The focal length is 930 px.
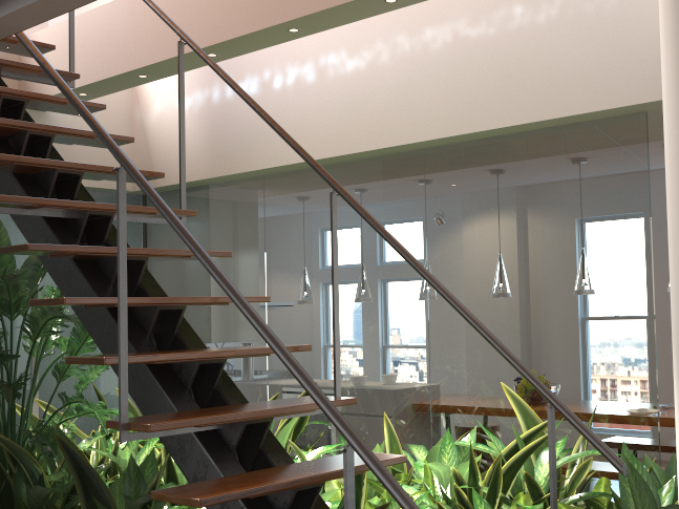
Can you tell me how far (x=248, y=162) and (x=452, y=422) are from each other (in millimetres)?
1924

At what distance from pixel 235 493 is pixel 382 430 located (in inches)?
99.8

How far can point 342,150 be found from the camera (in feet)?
15.9

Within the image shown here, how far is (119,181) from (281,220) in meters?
2.90

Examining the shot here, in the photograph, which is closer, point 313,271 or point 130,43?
point 130,43

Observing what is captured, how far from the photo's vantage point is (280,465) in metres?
2.72

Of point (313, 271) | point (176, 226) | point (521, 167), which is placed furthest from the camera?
point (313, 271)

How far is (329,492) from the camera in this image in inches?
134

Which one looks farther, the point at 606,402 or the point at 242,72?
the point at 242,72

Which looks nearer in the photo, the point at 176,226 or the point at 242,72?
the point at 176,226

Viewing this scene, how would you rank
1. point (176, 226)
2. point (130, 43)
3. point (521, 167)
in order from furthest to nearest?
point (130, 43), point (521, 167), point (176, 226)

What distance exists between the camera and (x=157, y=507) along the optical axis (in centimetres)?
327

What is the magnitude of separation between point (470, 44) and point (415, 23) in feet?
1.21

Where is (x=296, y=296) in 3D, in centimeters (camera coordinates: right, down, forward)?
(-24, 24, 526)

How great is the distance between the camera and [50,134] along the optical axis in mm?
3590

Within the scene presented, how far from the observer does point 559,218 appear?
4.10m

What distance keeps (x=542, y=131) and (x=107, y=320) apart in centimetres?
217

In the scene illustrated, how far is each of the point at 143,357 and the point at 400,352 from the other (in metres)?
2.28

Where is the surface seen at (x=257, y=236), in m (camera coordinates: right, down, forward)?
(-0.48, -0.10, 5.51)

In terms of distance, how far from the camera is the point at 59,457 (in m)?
4.24

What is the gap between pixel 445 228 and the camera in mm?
4542

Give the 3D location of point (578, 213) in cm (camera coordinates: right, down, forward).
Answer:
(105, -18, 403)

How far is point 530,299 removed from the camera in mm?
4191
